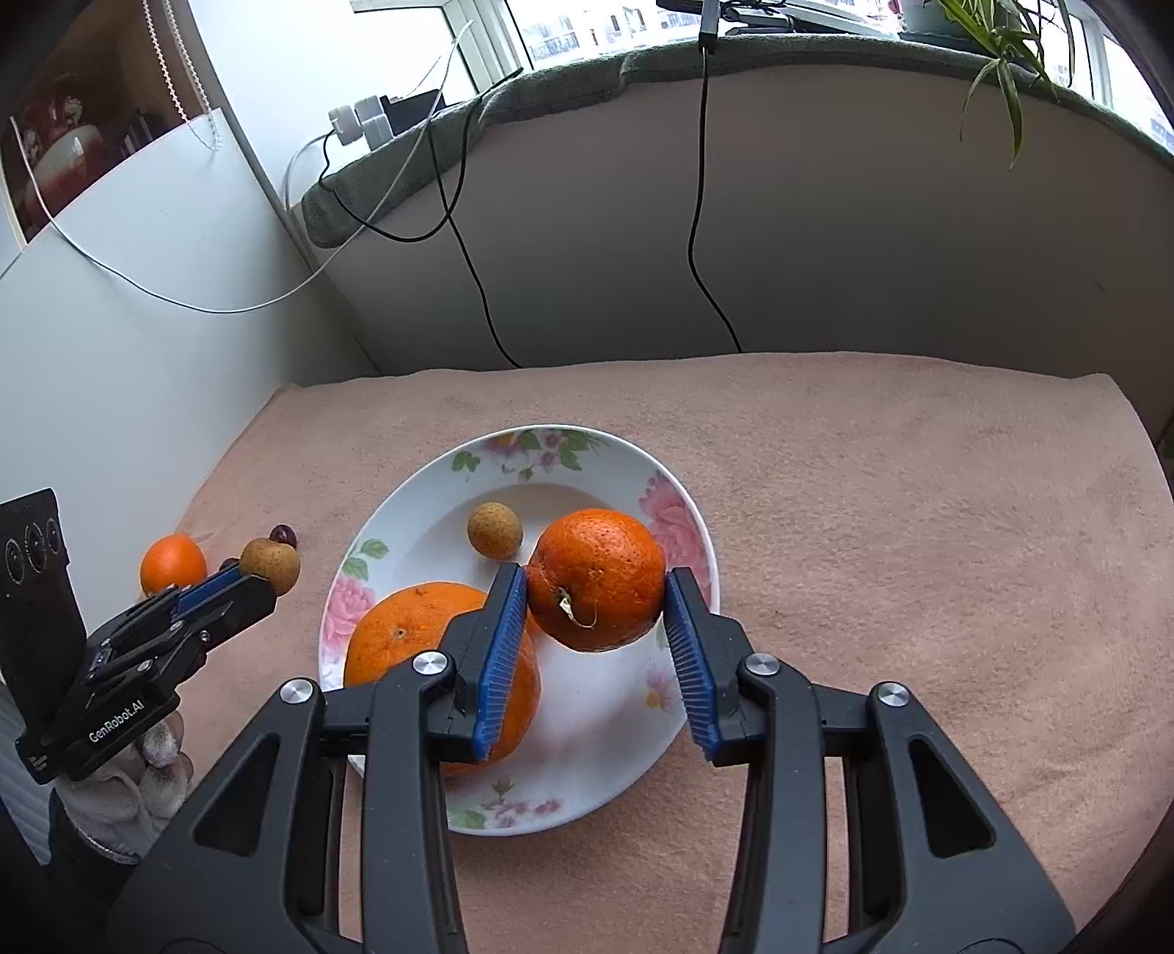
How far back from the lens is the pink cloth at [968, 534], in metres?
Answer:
0.144 metres
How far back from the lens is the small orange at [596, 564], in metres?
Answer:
0.111 metres
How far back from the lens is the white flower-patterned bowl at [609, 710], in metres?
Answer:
0.142 metres
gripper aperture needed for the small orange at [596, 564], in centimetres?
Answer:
3.7 centimetres
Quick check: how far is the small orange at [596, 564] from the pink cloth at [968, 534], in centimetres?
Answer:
16.6 centimetres
